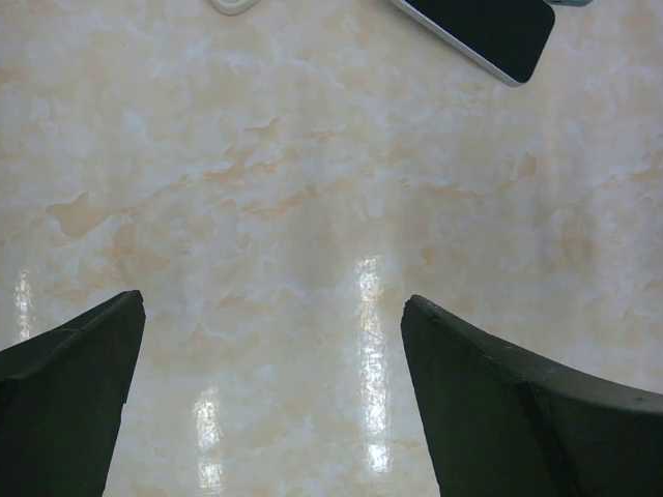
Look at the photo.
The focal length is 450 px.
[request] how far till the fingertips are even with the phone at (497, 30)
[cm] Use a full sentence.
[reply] The fingertips would draw level with the phone at (497, 30) after a forward move of 27.2 cm.
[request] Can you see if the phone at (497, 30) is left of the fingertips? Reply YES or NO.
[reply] NO
